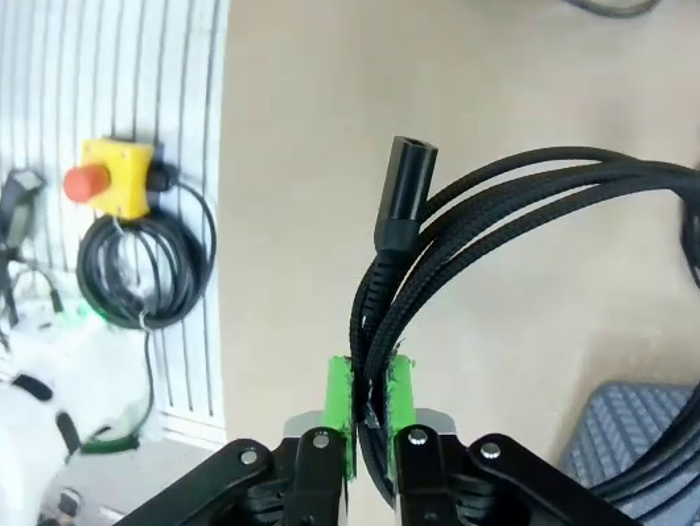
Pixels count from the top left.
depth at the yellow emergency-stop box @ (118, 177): 44.0cm
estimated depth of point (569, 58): 26.6cm
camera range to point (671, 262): 29.8cm
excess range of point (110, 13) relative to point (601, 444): 14.3cm
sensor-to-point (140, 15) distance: 43.4cm
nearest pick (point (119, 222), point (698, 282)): point (698, 282)
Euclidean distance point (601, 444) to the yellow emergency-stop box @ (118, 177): 49.1cm
